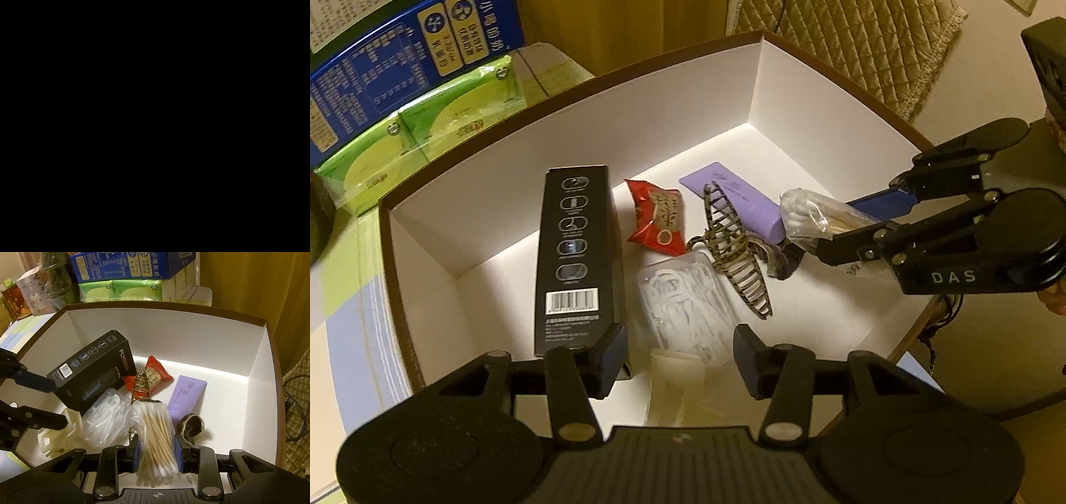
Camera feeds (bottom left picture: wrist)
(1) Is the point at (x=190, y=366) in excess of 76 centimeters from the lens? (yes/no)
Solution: no
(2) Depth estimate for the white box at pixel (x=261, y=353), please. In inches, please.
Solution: 8.4 inches
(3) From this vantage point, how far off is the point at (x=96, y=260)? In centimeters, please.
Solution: 37.0 centimeters
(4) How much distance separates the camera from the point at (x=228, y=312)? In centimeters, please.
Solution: 21.5 centimeters
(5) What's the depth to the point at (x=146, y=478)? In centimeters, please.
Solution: 11.1 centimeters
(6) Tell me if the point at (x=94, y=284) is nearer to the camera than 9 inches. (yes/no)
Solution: no
